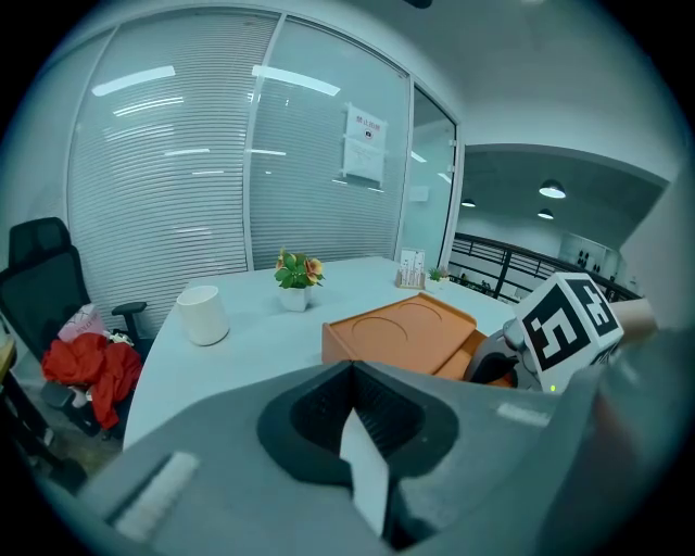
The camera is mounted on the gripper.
**the depth at the spot at pixel <399, 144>? Measure in metres. No need to be exact. Leave out the unit.**
0.97

**Say which is nearer to the lens: the spot at pixel <366, 190> or the spot at pixel <354, 351>.**
spot at pixel <354, 351>

**I need to know which of the spot at pixel <400, 190> and the spot at pixel <463, 333> is farther from the camera.**
spot at pixel <400, 190>

